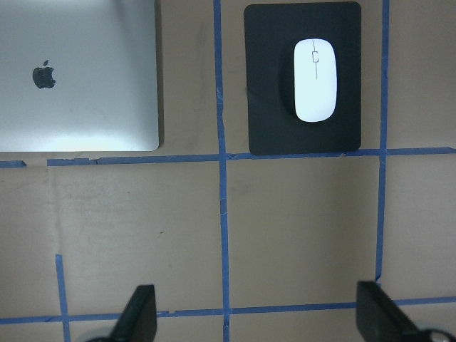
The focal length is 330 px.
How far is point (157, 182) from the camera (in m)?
0.485
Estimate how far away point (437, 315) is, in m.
0.532
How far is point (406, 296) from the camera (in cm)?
52.6
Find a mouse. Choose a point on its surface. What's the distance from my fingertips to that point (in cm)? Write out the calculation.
Where the fingertips would meet: pixel (253, 290), depth ≈ 16.0 cm
Mouse: pixel (314, 57), depth ≈ 44.9 cm
Ahead = object depth - fingertip depth = 44.9 - 16.0 = 28.9 cm
Right of the fingertips ≈ 10.3 cm
Down from the fingertips ≈ -21.2 cm
Distance = sqrt(ahead^2 + right^2 + down^2) = sqrt(28.9^2 + 10.3^2 + (-21.2)^2) = 37.3 cm
